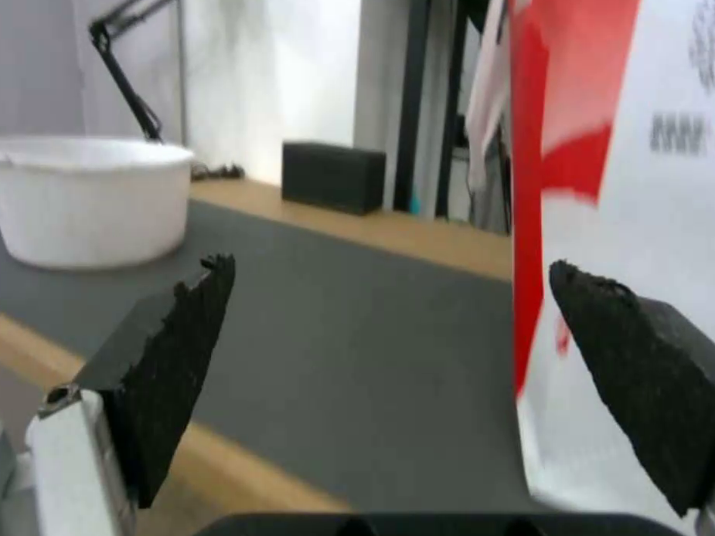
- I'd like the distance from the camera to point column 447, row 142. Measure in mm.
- 1404 mm
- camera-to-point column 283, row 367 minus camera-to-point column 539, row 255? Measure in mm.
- 109 mm
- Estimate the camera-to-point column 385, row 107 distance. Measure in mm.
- 1009 mm
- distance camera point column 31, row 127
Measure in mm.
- 1049 mm
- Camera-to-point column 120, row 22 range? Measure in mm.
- 876 mm
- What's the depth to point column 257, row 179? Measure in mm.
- 1024 mm
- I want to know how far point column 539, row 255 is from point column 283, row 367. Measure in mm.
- 220 mm
